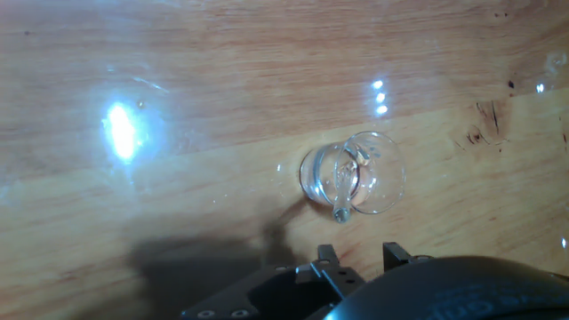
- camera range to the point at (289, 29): 16.7 inches
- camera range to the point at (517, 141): 20.5 inches
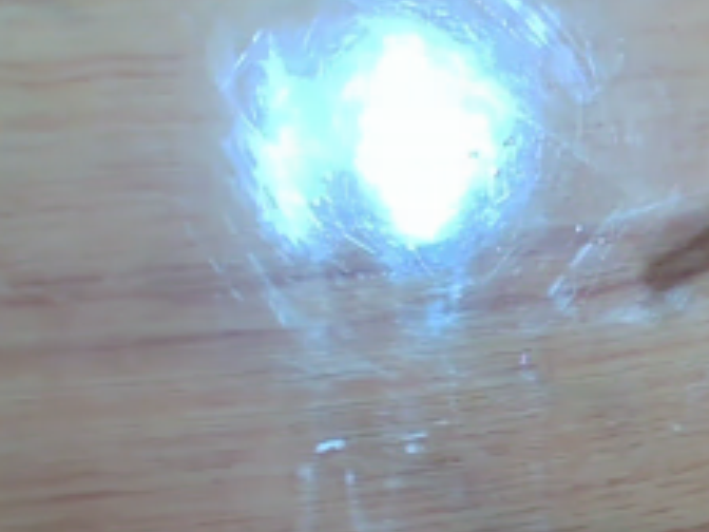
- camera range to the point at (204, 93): 17.0 inches
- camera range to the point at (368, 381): 16.7 inches
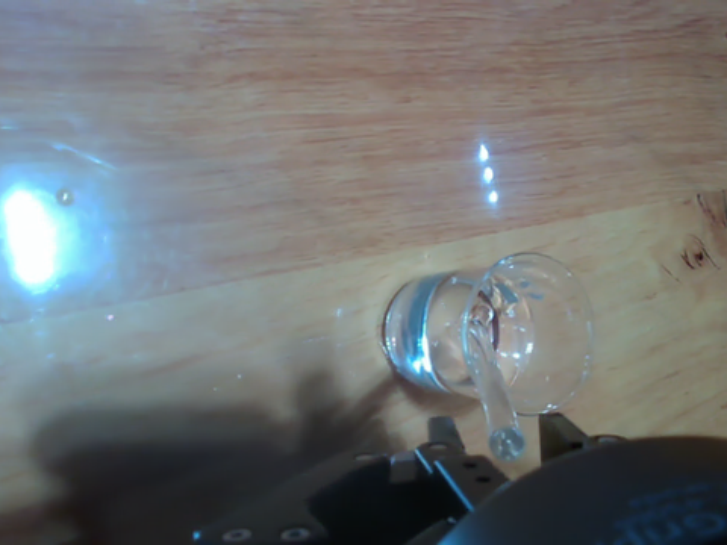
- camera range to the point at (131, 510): 12.4 inches
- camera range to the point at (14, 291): 12.0 inches
